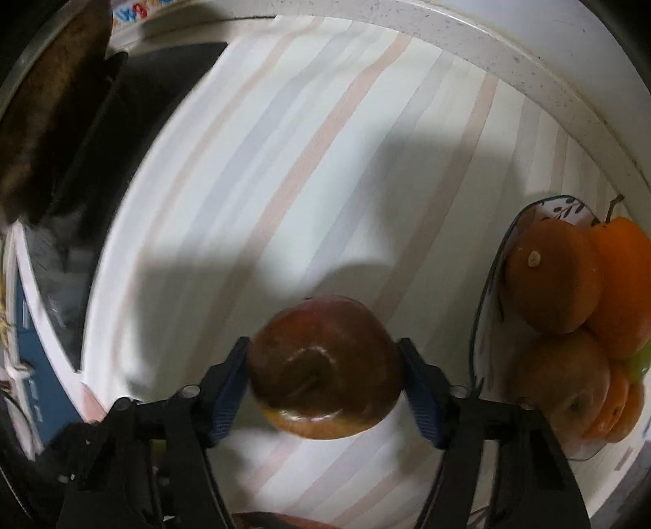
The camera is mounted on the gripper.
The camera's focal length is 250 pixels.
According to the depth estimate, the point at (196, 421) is 0.062 m from the camera.
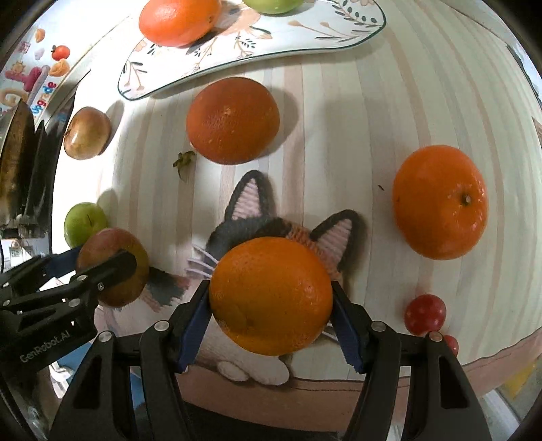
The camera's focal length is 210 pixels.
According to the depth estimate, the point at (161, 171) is 0.156 m from the camera.
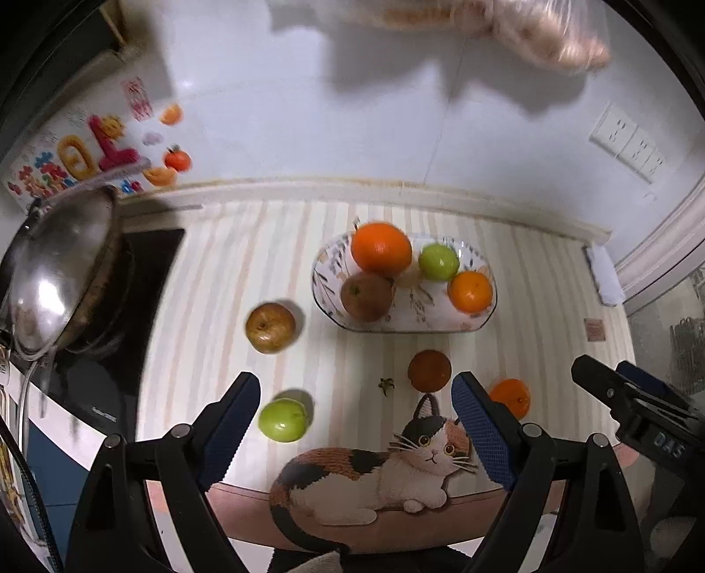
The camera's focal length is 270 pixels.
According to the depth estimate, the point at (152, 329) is 0.342 m from the camera.
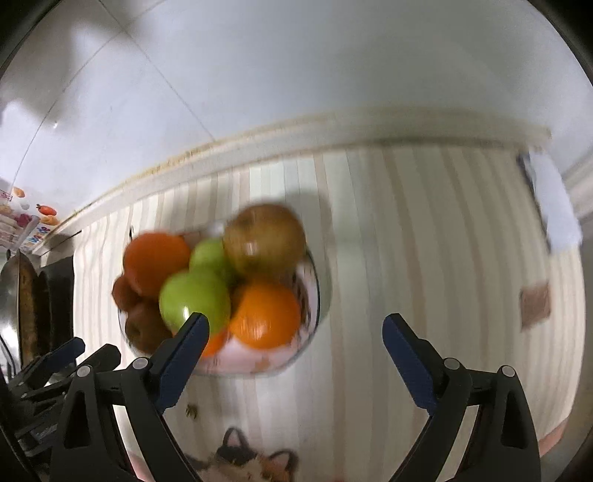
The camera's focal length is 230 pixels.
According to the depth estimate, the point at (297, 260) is 0.171 m from the camera.
